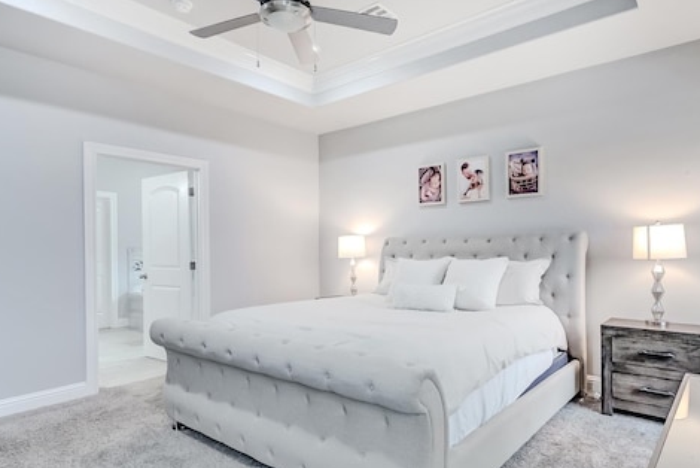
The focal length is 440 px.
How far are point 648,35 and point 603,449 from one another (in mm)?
2741

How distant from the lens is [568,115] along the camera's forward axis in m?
3.59

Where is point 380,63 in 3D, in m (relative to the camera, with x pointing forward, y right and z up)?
(4.02, 0.29, 1.54)

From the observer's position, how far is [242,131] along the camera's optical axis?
4.93 meters

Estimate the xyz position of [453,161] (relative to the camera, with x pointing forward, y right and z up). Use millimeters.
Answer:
(4347, 1041, 715)

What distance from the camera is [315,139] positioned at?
5.70 m

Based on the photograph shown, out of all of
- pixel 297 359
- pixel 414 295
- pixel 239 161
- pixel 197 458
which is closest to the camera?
pixel 297 359

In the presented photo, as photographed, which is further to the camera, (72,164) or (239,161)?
(239,161)

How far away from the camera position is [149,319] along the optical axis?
17.2 feet

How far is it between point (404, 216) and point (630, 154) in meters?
2.23

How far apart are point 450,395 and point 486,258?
7.42 feet

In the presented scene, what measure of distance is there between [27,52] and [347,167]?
10.0 ft

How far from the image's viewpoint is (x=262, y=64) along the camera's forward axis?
4.19 m

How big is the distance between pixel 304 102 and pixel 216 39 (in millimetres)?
1041

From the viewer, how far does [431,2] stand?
3.14 m

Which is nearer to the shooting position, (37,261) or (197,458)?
(197,458)

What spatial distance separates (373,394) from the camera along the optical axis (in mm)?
1725

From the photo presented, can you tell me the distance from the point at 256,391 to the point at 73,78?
3048mm

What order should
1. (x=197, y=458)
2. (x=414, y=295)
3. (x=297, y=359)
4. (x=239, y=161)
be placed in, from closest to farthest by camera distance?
1. (x=297, y=359)
2. (x=197, y=458)
3. (x=414, y=295)
4. (x=239, y=161)

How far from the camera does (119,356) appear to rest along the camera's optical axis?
17.0ft

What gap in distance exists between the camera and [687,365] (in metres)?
2.64

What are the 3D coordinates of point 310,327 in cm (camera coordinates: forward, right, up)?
(250, -21, -53)

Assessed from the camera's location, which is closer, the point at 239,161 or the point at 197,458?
the point at 197,458
